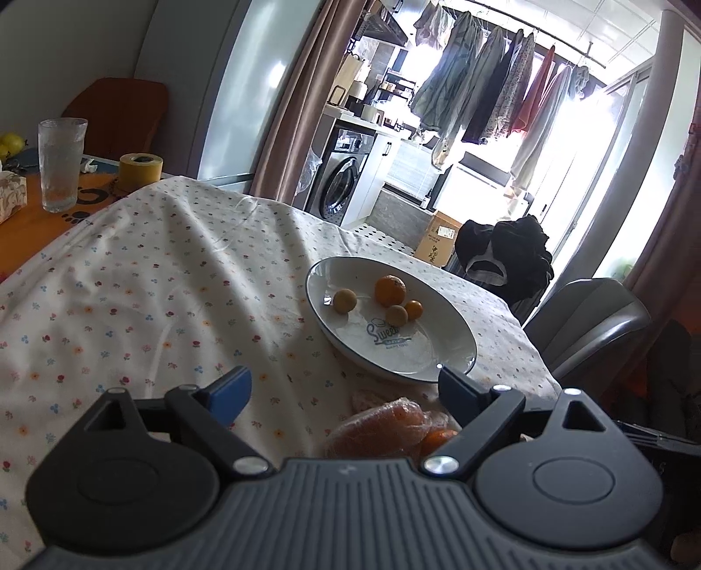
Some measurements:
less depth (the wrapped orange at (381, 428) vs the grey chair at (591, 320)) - The wrapped orange.
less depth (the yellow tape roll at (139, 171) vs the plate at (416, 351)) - The plate.
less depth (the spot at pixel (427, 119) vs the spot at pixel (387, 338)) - The spot at pixel (387, 338).
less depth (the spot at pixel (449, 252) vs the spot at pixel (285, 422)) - The spot at pixel (285, 422).
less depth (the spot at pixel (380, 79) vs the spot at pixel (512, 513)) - The spot at pixel (512, 513).
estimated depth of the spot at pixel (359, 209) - 257.8 cm.
